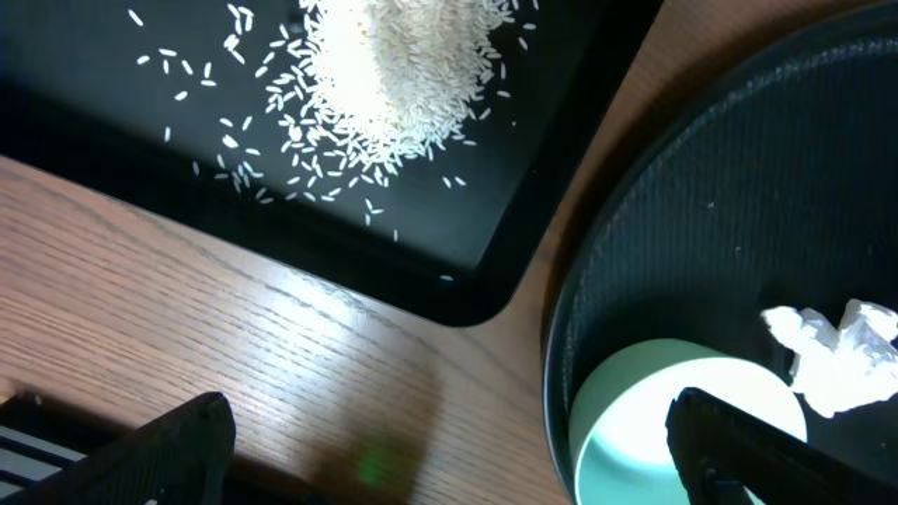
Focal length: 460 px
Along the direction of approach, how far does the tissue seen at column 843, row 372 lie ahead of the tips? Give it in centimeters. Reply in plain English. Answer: 12.6 cm.
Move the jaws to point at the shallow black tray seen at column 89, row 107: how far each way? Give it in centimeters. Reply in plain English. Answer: Translate 16.5 cm to the left and 4.2 cm up.
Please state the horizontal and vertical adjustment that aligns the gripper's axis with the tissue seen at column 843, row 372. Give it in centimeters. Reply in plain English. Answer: The alignment correction needed for the tissue seen at column 843, row 372 in the gripper's own frame is 21.8 cm to the right and 9.8 cm down.
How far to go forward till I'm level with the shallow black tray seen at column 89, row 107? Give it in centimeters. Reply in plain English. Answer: 14.2 cm forward.
